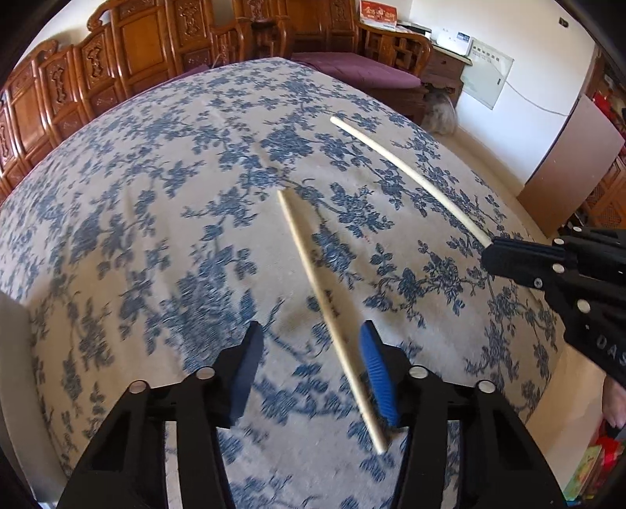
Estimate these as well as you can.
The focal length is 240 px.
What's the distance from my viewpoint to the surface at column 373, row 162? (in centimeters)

21.6 cm

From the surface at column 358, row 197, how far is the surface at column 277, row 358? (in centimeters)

13.6 cm

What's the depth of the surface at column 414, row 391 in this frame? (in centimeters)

6.8 cm

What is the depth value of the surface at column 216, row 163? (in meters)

0.205 m

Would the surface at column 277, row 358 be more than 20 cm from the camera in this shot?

Nope

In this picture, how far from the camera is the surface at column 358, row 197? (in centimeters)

18.9 cm

